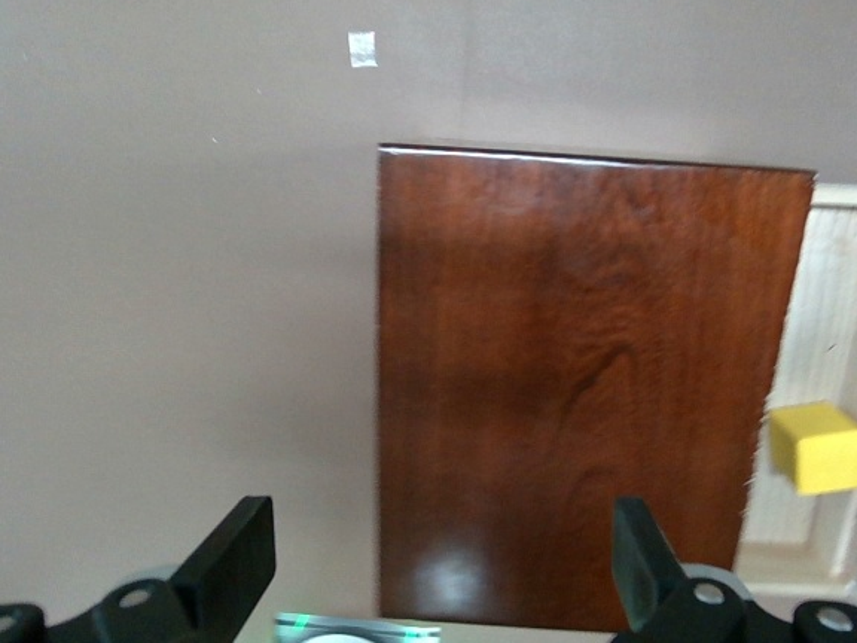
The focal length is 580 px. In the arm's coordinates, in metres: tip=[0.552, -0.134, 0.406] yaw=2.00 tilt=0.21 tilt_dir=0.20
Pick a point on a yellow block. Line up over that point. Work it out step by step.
Yellow block: pixel (819, 442)
Where the gripper would land: (479, 296)
Offset right in the picture ≈ 0.264 m
Offset up in the picture ≈ -0.144 m
Picture right, in the arm's axes = (cos(yaw), sin(yaw)) = (cos(2.00), sin(2.00)) = (-0.416, 0.909)
Picture up, in the arm's axes = (-sin(yaw), cos(yaw)) = (-0.909, -0.416)
Move = offset right * picture right + offset up * picture up = 0.264 * (-0.416, 0.909) + (-0.144) * (-0.909, -0.416) = (0.021, 0.300) m
New position = tip + move = (0.552, -0.134) + (0.021, 0.300) = (0.573, 0.166) m
Distance to move = sqrt(0.021^2 + 0.300^2) = 0.301 m
Lined up already (within 0.02 m)? 0.301 >= 0.02, so no
